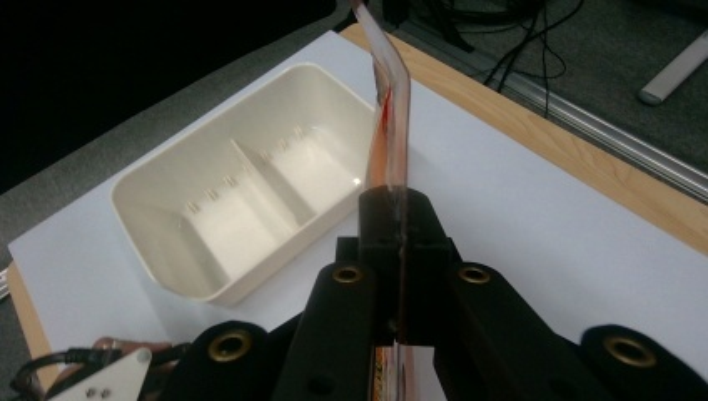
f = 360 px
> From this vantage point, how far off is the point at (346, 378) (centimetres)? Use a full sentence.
The depth of the point at (346, 378) is 4.9 centimetres.
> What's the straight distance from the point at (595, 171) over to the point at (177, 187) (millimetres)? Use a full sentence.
The direct distance between the point at (595, 171) and the point at (177, 187) works out to 451 millimetres.
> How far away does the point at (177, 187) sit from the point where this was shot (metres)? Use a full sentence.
The estimated depth of the point at (177, 187) from the camera is 0.382 metres.
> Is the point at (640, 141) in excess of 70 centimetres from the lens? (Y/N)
Y.
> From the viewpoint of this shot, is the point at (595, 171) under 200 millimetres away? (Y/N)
N.
